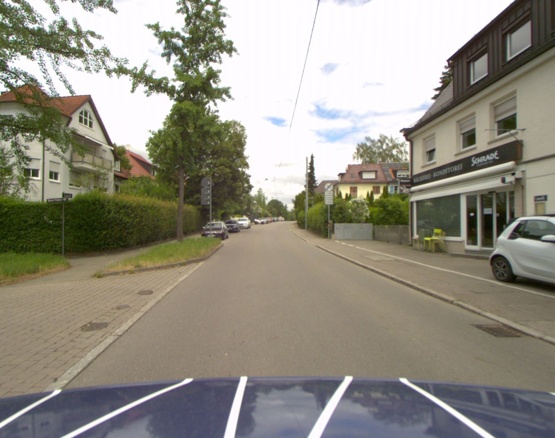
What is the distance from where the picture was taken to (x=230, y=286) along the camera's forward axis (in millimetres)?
7911

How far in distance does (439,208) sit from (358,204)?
54.9 ft

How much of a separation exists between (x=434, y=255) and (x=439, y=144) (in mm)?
5294

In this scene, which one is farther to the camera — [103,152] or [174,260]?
[103,152]

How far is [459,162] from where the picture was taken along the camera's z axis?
14.1 m

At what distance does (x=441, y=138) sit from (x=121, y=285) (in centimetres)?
1494

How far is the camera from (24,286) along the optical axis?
24.2ft

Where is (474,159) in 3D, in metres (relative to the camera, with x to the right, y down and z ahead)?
(7.56, -2.31, 13.10)

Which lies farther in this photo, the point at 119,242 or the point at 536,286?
the point at 119,242

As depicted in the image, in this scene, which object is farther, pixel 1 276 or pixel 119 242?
pixel 119 242

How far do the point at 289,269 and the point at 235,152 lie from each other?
23.1m

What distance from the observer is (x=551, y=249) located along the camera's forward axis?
6460 mm

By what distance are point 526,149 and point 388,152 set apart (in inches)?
2423

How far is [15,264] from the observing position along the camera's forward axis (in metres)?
8.65

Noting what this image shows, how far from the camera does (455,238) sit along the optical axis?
14.3 m

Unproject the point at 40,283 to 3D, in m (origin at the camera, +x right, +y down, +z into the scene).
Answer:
(-6.53, 1.76, 7.81)

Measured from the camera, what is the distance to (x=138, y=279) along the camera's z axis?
8408 millimetres

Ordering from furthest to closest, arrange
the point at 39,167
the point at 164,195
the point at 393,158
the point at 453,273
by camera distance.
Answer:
the point at 393,158 > the point at 164,195 > the point at 39,167 > the point at 453,273

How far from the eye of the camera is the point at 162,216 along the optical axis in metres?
18.7

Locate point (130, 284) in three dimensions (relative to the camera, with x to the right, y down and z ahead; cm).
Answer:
(-396, 174, 784)

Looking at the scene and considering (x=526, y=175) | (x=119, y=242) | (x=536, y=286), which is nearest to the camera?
(x=536, y=286)

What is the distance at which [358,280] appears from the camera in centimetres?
939

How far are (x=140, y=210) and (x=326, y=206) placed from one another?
14.9 metres
